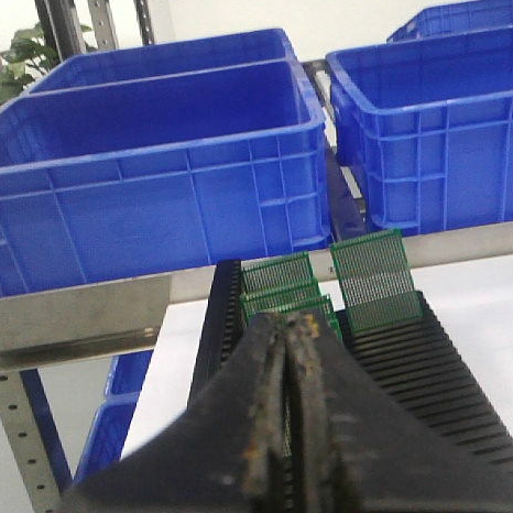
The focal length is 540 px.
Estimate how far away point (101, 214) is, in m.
0.57
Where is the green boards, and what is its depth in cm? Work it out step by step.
Position in the image: (378, 281)
Edges: (364, 236), (387, 324)
Size in pixels = sqrt((387 - 364)^2 + (324 - 236)^2) = 91 px
True size: about 7.5 cm
Depth = focal length * true size / size in pixels = 540 * 7.5 / 91 = 44.5 cm
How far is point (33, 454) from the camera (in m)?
0.82
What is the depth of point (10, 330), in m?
0.62
